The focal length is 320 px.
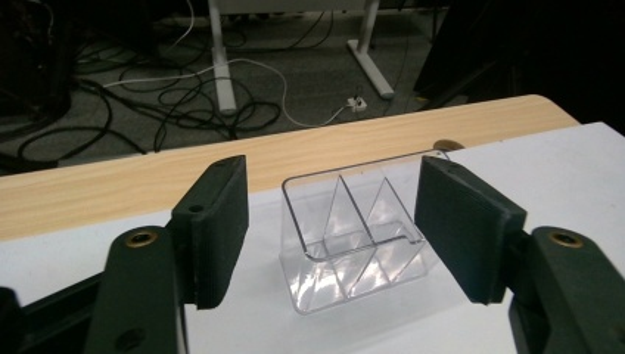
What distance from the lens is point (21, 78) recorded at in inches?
46.88

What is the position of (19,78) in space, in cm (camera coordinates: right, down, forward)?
(-108.8, -36.5, 118.6)

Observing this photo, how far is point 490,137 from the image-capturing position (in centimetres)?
45.5

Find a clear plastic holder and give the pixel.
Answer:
(354, 236)

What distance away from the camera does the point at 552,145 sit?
42.0cm

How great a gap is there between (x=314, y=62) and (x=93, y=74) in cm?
108.6

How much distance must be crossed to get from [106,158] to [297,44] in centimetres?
117.7

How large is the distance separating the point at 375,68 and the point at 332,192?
1568 millimetres

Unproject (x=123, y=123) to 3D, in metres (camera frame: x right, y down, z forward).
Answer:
(-0.778, -0.221, 1.314)

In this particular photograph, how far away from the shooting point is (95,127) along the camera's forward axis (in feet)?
4.21

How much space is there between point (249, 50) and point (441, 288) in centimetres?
173.4

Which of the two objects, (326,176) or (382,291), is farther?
(382,291)

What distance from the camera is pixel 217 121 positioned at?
1371 mm

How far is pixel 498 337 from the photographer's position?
0.26m

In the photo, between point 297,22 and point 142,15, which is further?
point 297,22

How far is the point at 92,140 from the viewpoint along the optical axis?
1237 millimetres

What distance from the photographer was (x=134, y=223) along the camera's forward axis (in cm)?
29.6

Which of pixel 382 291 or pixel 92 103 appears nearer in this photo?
pixel 382 291
